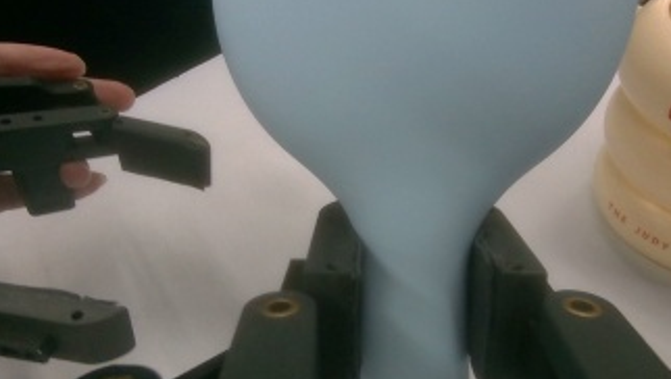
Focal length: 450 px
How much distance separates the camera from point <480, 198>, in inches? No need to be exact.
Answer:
The range from the camera to point <480, 198> is 3 in.
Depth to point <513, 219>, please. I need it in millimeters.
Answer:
The distance from the camera to point <513, 219> is 235 mm.
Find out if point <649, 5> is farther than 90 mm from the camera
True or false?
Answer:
True
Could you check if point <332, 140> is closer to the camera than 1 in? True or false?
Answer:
False
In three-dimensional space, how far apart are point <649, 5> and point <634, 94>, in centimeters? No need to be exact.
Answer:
The vector from point <649, 5> to point <634, 94> has a length of 4 cm.
